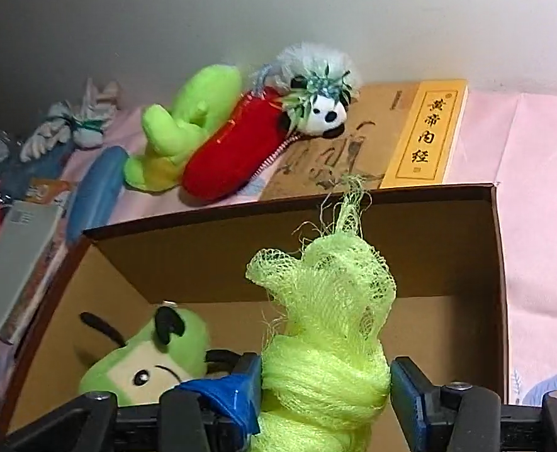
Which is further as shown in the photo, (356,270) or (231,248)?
(231,248)

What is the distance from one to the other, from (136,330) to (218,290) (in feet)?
0.326

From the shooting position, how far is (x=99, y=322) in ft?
1.239

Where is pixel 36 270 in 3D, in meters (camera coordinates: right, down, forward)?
(-0.345, 0.057, 0.600)

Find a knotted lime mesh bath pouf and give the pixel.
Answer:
(326,339)

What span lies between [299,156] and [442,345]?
274 millimetres

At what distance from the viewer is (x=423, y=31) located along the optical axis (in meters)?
0.470

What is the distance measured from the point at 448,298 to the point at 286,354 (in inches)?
9.29

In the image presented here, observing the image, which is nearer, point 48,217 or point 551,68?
point 551,68

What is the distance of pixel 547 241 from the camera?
0.335 meters

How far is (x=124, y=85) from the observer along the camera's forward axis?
2.466 feet

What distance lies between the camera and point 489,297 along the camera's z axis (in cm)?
31.7

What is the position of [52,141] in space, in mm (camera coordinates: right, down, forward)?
(-429, -161, 806)

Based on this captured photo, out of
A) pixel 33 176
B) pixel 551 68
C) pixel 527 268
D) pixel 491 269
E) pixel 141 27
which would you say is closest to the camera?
pixel 491 269

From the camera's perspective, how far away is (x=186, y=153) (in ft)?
1.821

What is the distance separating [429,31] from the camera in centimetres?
46.6

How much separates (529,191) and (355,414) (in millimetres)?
330

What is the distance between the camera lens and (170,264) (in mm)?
392
